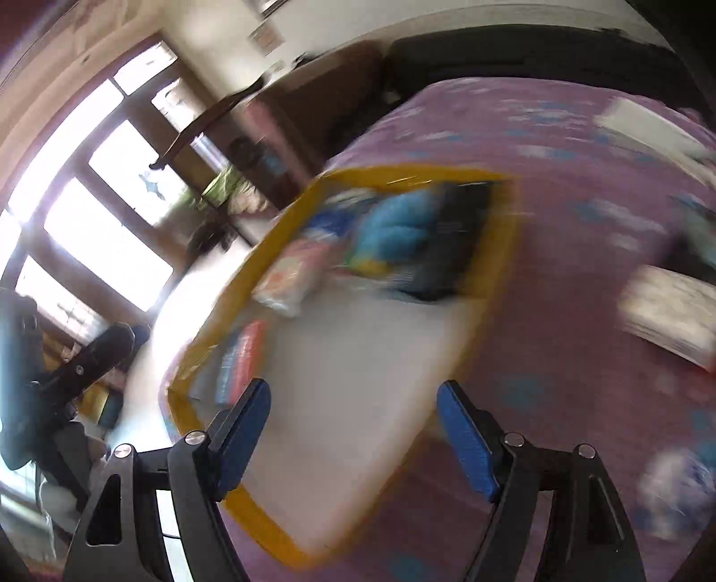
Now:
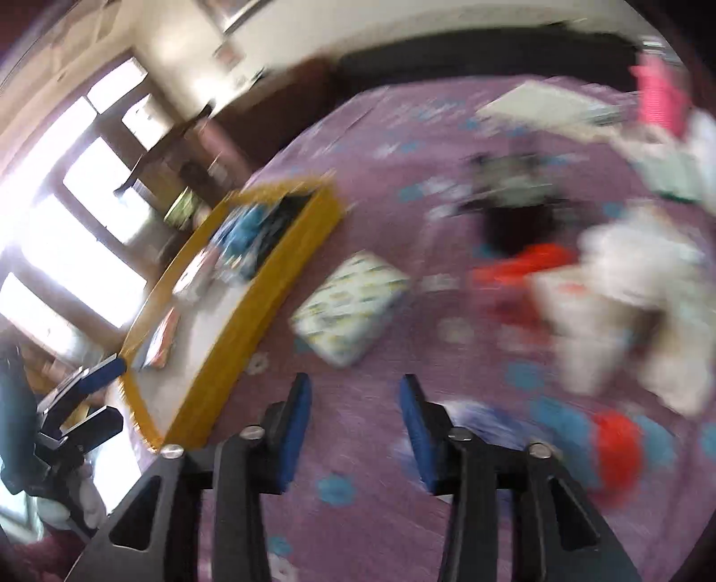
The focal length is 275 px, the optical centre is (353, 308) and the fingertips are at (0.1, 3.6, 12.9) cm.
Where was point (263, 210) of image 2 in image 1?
[430, 202]
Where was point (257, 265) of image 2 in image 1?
[446, 280]
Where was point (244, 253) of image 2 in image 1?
[413, 260]
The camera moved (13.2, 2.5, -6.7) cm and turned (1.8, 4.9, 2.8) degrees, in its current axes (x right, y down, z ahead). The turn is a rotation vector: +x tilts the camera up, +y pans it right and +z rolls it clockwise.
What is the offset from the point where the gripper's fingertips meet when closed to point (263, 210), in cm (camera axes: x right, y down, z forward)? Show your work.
Same point in image 1: (430, 202)
Lens distortion: too large to triangulate
Depth ~ 26.3 cm
Right of the camera ~ -9.5 cm
Down from the camera ~ -10.3 cm
Offset = (right, down, depth) - fingertips = (-9.5, -10.3, 26.3) - (0.1, 3.6, 12.9) = (-9.6, -13.9, 13.4) cm
Between the fingers? no
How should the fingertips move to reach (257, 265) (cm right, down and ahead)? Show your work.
Same point in image 1: (446, 280)
Lens distortion: small
With the camera's turn undone = (446, 280) rotated by (-1.8, -4.9, -2.8) degrees = (419, 285)
Shift in x = 419 - 257 = 162 px
Pixels from centre = 419 - 353 = 66 px
Depth = (focal length * move right - pixels from centre * move ahead) / shift = (275 * 13.2 - 66 * (-6.7)) / 162 = (3630 - (-442.2)) / 162 = 4072.2 / 162 = 25.1 cm
Right of the camera ~ -9.3 cm
Down from the camera ~ -4.1 cm
Offset = (right, down, depth) - fingertips = (-9.3, -4.1, 25.1) - (0.1, 3.6, 12.9) = (-9.4, -7.7, 12.2) cm
Between the fingers? no
